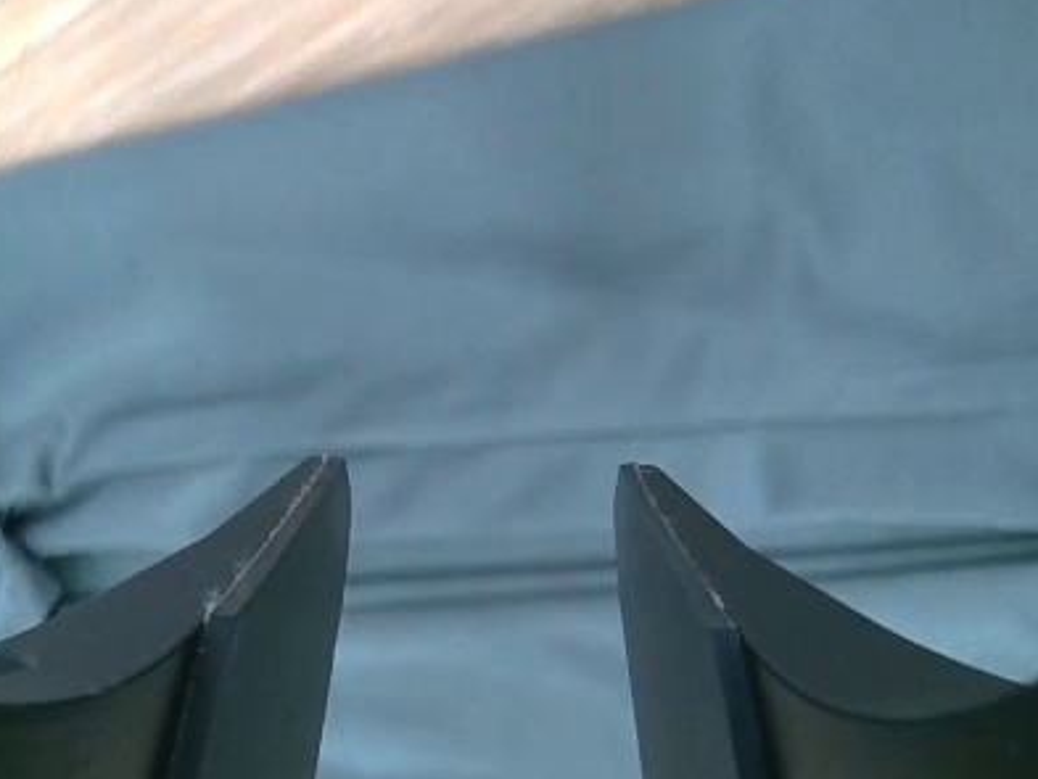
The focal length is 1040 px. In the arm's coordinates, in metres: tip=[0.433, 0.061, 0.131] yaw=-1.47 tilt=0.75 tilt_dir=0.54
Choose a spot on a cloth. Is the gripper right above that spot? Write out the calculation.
Cloth: pixel (933, 252)
Going straight down, the gripper lands at: (656, 339)
Error right in the image ≈ 0.061 m
Error up in the image ≈ 0.025 m
Image right, in the arm's axes = (cos(yaw), sin(yaw)) = (cos(-1.47), sin(-1.47)) = (0.101, -0.995)
Image up, in the arm's axes = (-sin(yaw), cos(yaw)) = (0.995, 0.101)
Move = error right × image right + error up × image up = 0.061 × (0.101, -0.995) + 0.025 × (0.995, 0.101) = (0.031, -0.058) m
New position = tip + move = (0.433, 0.061) + (0.031, -0.058) = (0.464, 0.003) m
Distance to move = √(0.031² + (-0.058)²) = 0.066 m
Lined up (within 0.02 m)? 0.066 ≥ 0.02, so no
